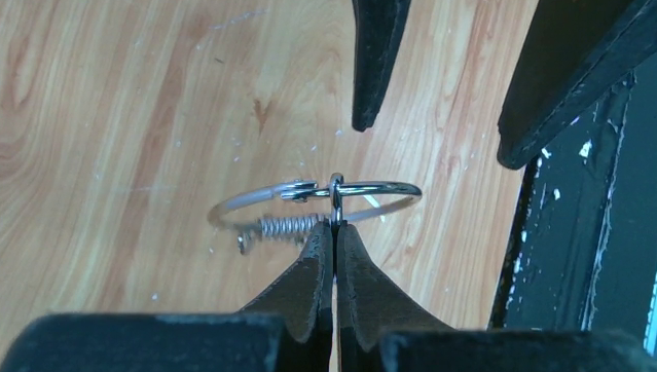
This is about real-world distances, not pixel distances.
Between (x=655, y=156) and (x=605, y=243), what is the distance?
84 mm

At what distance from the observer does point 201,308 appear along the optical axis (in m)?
0.30

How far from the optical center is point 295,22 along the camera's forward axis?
0.32m

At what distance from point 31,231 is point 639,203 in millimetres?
444

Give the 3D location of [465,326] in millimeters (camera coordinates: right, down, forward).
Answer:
(101, 104, 326)

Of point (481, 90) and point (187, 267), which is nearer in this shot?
point (187, 267)

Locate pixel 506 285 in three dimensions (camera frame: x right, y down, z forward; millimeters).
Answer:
(135, 75, 334)

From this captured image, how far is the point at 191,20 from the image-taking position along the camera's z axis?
310mm

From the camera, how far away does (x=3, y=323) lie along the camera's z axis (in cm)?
28.9

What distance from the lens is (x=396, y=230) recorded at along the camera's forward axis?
1.059 ft

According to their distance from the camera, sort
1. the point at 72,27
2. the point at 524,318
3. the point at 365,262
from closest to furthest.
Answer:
the point at 365,262 → the point at 72,27 → the point at 524,318

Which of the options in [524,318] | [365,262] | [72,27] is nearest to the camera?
[365,262]

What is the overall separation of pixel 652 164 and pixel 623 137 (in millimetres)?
33

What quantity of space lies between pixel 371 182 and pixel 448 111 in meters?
0.09

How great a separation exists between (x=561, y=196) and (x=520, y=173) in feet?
0.13

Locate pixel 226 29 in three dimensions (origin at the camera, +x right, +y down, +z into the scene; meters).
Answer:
(-0.072, -0.111, 0.313)

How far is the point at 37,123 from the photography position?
29.6 cm

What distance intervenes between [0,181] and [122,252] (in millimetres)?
90

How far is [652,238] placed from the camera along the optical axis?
0.34m

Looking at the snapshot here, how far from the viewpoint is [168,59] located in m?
0.31

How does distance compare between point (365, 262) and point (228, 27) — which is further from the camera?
point (228, 27)

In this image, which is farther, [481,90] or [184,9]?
[481,90]

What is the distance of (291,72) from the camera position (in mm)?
318
